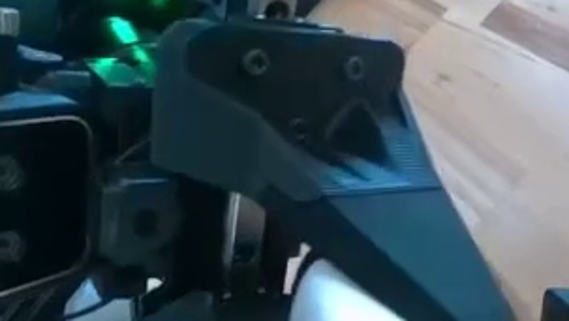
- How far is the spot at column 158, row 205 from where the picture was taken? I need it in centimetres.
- Roughly 14.7 cm.
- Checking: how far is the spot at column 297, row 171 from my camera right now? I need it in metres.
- Estimated at 0.114 m.
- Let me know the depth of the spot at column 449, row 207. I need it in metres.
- I'd say 0.113 m.
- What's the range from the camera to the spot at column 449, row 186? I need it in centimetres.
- 30.4 cm from the camera.
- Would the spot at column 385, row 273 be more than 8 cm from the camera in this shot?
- yep
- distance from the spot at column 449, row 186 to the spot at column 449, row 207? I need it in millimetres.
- It comes to 198 mm.
